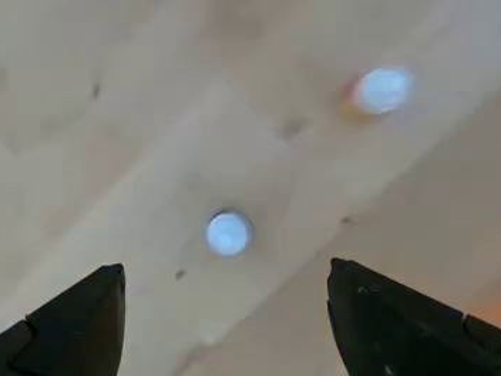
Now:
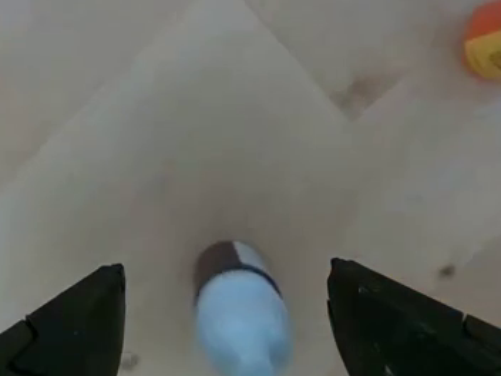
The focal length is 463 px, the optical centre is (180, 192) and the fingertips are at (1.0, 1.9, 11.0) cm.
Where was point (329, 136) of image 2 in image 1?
[276, 151]
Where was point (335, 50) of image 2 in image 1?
[276, 109]
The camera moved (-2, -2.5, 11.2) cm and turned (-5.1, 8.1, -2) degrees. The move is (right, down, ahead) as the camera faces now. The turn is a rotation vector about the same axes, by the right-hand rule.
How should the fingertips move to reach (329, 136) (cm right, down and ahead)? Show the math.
Same point in image 1: (276, 151)
Lens distortion: small
Without the rotation = (276, 151) rotated by (5.1, -8.1, 2) degrees = (212, 112)
Parallax in x = 212 - 329 = -117 px
Pixels from centre = 212 - 180 = 32 px
Depth = (focal length * move right - pixels from centre * move ahead) / parallax = (463 * (-2) - 32 * 11.2) / (-117) = (-926 - 358.4) / (-117) = -1284.4 / (-117) = 11.0 cm
Right of the camera = (x - centre x) * depth / focal length = (329 - 180) * 11.0 / 463 = 3.5 cm
Down from the camera = (y - centre y) * depth / focal length = (136 - 192) * 11.0 / 463 = -1.3 cm
Offset = (right, down, depth) - fingertips = (3.5, -1.3, 11.0) - (1.0, 1.9, 11.0) = (2.5, -3.2, 0.0) cm
Would closing now pinch that exact spot? no
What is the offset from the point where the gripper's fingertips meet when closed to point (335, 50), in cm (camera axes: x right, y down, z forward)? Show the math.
Same point in image 1: (276, 109)
Lens distortion: small
Without the rotation = (276, 109) rotated by (5.1, -8.1, 2) degrees = (214, 70)
Parallax in x = 214 - 335 = -121 px
Pixels from centre = 214 - 180 = 34 px
Depth = (focal length * move right - pixels from centre * move ahead) / parallax = (463 * (-2) - 34 * 11.2) / (-121) = (-926 - 380.8) / (-121) = -1306.8 / (-121) = 10.8 cm
Right of the camera = (x - centre x) * depth / focal length = (335 - 180) * 10.8 / 463 = 3.6 cm
Down from the camera = (y - centre y) * depth / focal length = (50 - 192) * 10.8 / 463 = -3.3 cm
Offset = (right, down, depth) - fingertips = (3.6, -3.3, 10.8) - (1.0, 1.9, 11.0) = (2.6, -5.2, -0.2) cm
Would closing now pinch that exact spot? no
